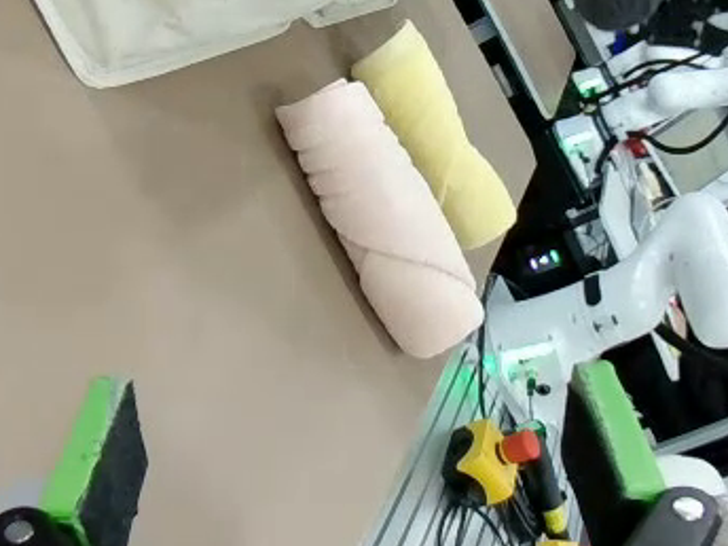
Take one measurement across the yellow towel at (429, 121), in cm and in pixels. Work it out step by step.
Actual size ≈ 20.9 cm
Opposite edges: (382, 47), (500, 233)
Apparent size = √((500 - 382)² + (233 - 47)²) = 220 px
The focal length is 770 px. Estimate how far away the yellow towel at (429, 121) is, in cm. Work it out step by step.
Distance from the camera = focal length · actual size / apparent size = 770 · 20.9 / 220 = 73.1 cm
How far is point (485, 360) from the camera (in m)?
1.061
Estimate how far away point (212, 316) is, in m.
0.422
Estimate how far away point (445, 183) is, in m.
0.704
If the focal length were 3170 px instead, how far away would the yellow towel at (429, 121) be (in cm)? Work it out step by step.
Distance from the camera = focal length · actual size / apparent size = 3170 · 20.9 / 220 = 301.1 cm
